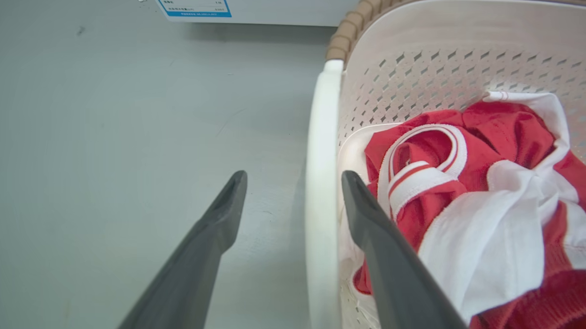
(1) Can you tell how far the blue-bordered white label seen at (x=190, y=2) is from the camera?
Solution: 230 millimeters.
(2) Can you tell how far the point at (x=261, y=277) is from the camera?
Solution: 222 millimeters.
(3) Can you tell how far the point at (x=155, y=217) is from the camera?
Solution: 239 millimeters.
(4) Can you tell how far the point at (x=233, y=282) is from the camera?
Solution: 222 millimeters.
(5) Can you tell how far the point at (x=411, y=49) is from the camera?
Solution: 162 millimeters.
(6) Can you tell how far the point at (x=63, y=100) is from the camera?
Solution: 270 millimeters.
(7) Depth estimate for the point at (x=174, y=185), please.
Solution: 247 millimeters.
